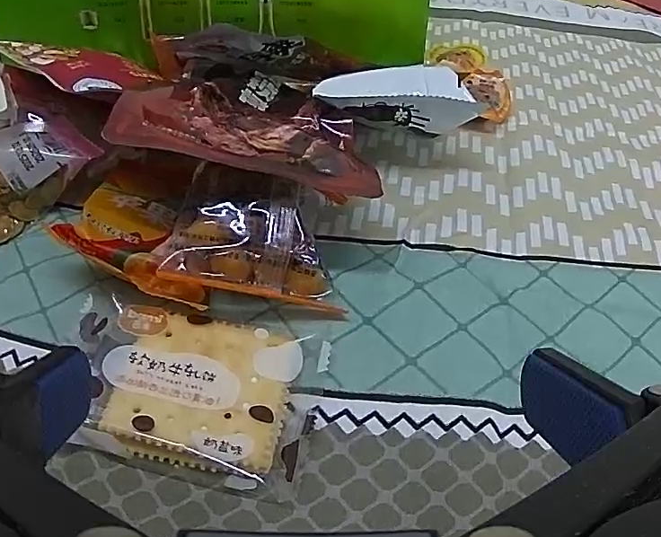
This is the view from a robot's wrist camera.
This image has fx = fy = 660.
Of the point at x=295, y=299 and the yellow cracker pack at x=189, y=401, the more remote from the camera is the point at x=295, y=299.
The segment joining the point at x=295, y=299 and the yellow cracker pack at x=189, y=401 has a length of 6 centimetres.
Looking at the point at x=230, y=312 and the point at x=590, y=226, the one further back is the point at x=590, y=226.
